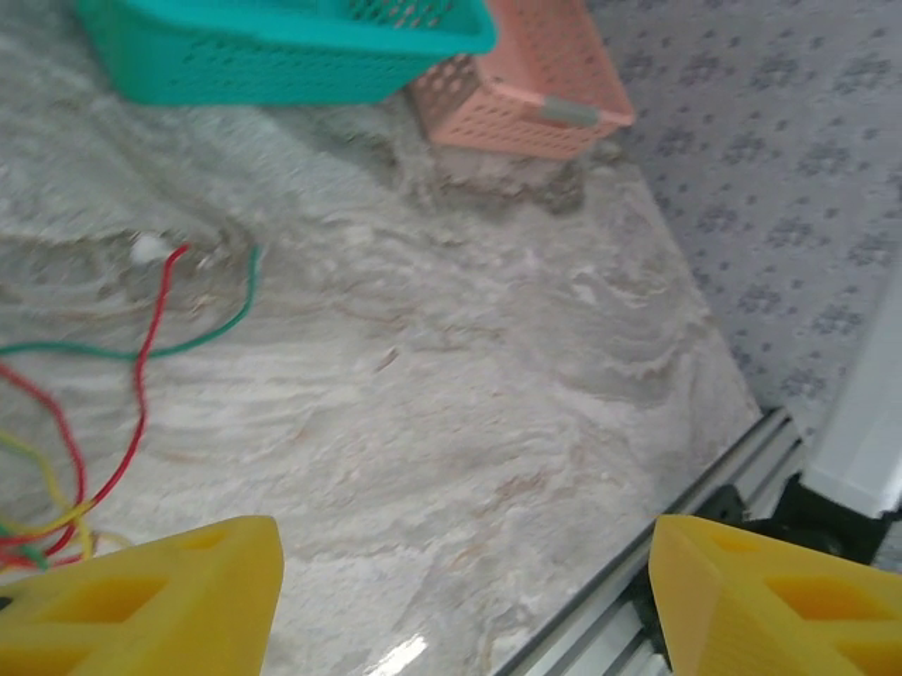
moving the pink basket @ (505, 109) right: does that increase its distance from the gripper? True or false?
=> true
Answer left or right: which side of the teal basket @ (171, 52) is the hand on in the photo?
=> right
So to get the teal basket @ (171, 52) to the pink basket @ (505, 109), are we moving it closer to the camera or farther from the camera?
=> farther
